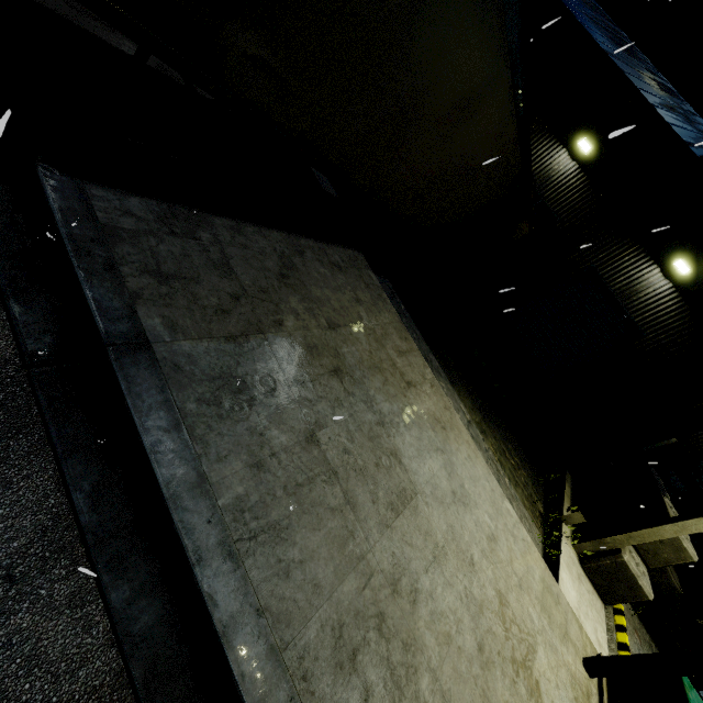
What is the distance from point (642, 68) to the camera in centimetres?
878

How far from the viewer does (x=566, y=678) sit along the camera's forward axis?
4.77 metres

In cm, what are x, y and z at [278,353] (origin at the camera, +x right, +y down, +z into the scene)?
(-82, 2, 397)

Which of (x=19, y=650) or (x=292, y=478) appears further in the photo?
(x=292, y=478)

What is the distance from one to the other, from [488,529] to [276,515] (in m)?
3.82

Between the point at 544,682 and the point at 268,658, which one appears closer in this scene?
the point at 268,658

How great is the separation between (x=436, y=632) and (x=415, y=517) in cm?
108

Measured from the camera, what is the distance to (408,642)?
322cm

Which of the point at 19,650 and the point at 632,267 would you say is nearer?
the point at 19,650

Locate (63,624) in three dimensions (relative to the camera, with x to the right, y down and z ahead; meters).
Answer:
(-1.61, 1.52, 1.96)

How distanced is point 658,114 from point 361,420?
310 inches

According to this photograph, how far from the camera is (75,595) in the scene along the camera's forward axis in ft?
6.72

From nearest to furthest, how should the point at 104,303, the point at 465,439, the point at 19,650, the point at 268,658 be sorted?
1. the point at 19,650
2. the point at 268,658
3. the point at 104,303
4. the point at 465,439

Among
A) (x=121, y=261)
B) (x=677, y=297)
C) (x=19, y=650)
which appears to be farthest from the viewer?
(x=677, y=297)

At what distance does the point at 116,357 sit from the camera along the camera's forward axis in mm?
2629

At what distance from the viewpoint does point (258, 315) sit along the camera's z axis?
4051 mm

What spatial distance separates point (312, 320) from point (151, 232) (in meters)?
2.10

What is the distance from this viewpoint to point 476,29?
12.9ft

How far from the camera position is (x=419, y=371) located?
21.1 feet

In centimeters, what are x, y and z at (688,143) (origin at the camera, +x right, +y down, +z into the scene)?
(633, -391, 661)

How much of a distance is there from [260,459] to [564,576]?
7.26m

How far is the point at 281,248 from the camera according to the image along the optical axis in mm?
5180

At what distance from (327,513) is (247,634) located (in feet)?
3.78
